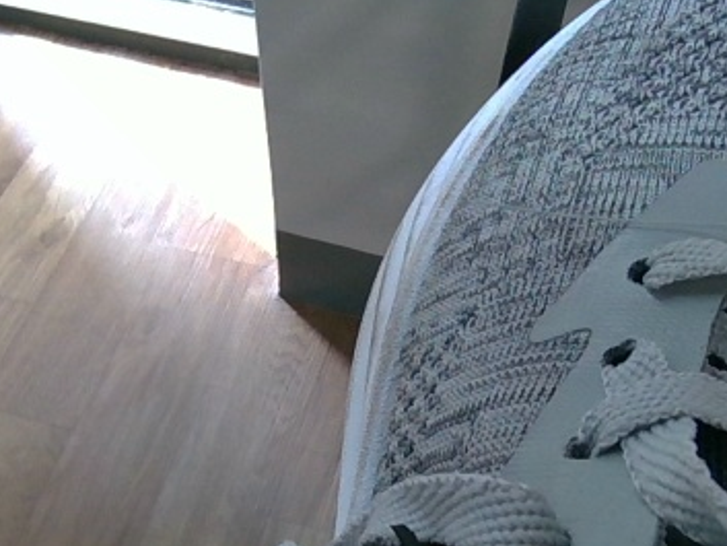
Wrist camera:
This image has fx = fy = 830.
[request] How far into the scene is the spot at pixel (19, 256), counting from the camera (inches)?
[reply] 35
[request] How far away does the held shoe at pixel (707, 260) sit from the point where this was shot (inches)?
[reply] 4
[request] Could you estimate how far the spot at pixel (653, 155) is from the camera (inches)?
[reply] 5
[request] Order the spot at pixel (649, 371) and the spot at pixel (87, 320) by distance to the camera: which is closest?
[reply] spot at pixel (649, 371)
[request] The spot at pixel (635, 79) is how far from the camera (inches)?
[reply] 5
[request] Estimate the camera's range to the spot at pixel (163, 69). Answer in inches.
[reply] 43
